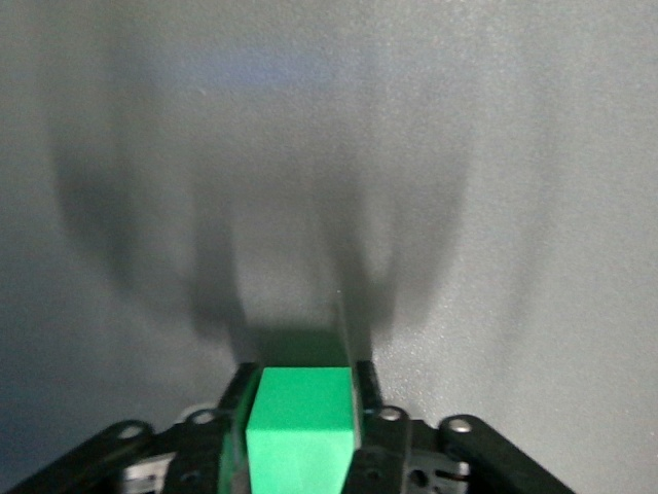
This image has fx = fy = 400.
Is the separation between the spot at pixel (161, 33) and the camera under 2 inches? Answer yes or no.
No
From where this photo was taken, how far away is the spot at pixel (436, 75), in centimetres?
12.0 centimetres
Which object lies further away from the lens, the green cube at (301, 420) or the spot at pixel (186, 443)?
The green cube at (301, 420)
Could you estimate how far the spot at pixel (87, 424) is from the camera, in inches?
6.6 inches
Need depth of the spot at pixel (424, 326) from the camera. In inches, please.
5.8 inches
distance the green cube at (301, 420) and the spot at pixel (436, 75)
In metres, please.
0.117 metres
